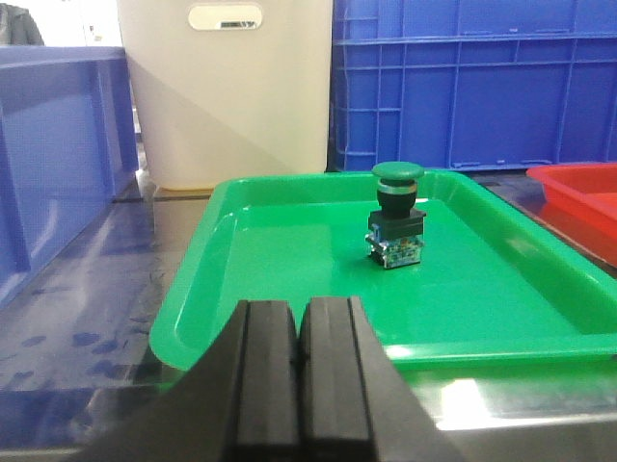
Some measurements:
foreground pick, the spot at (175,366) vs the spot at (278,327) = spot at (278,327)
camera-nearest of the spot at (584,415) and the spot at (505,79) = spot at (584,415)
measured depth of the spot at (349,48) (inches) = 21.7
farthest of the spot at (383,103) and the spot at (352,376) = spot at (383,103)
